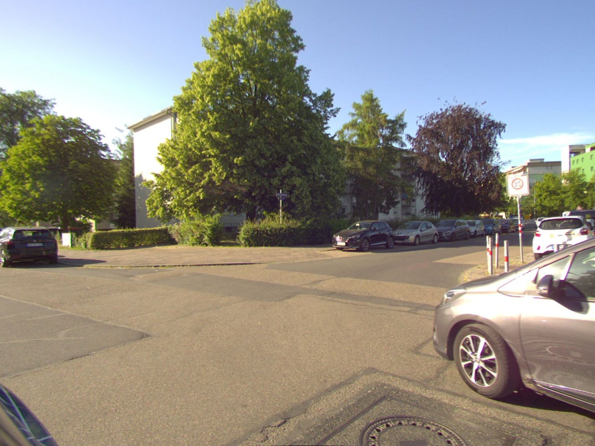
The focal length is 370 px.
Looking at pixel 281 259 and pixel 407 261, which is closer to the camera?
pixel 407 261

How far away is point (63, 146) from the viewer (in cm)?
3211

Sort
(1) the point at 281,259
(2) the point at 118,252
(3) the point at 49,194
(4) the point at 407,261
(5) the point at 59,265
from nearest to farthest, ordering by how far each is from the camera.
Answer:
(4) the point at 407,261
(1) the point at 281,259
(5) the point at 59,265
(2) the point at 118,252
(3) the point at 49,194

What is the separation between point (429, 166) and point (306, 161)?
4084 centimetres

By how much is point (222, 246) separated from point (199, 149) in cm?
615

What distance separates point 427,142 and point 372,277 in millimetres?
56677

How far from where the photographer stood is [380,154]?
36448 mm

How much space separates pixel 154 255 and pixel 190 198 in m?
6.54

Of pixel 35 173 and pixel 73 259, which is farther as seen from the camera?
pixel 35 173

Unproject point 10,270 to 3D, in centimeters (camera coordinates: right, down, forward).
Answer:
(-1067, 171, 1419)

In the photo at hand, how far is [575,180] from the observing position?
75.0 metres

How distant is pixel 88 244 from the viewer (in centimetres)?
2243

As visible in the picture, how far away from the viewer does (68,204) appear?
30342mm

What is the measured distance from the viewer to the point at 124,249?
74.0ft

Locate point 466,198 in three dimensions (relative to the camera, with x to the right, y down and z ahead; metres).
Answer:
(27.20, -3.86, 58.60)

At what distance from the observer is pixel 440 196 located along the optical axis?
58671mm

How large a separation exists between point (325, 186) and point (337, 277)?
14686mm

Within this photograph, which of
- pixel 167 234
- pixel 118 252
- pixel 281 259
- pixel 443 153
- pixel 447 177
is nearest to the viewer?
pixel 281 259

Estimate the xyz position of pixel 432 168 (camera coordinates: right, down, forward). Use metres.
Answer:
(21.53, -8.42, 58.36)

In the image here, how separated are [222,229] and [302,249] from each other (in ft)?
17.8

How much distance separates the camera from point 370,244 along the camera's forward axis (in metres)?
18.7

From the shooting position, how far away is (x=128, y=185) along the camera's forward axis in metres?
45.8

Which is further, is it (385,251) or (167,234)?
(167,234)
